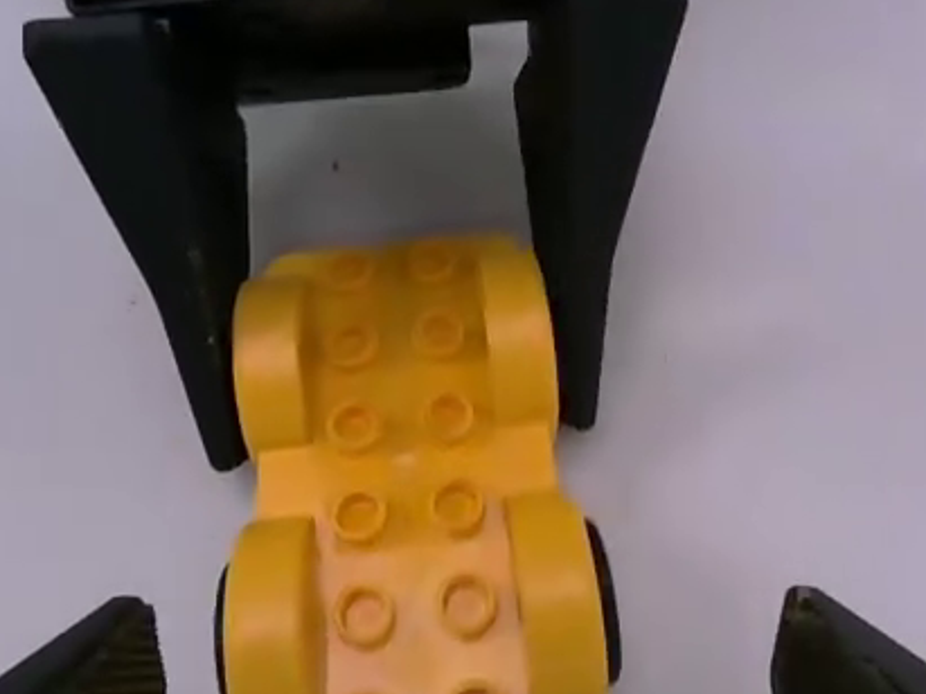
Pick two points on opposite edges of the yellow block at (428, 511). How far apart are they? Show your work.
True span ≈ 5.0 cm
Endpoints: (247, 529), (561, 498)
Span in pixels = sqrt((561 - 247)^2 + (529 - 498)^2) = 316 px
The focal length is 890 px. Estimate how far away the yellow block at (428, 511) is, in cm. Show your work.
Distance from the camera = focal length * true span / span in pixels = 890 * 5.0 / 316 = 14.1 cm
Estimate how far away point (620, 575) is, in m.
0.16
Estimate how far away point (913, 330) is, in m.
0.18
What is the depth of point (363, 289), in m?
0.16
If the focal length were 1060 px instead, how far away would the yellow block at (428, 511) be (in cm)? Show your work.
Distance from the camera = focal length * true span / span in pixels = 1060 * 5.0 / 316 = 16.8 cm
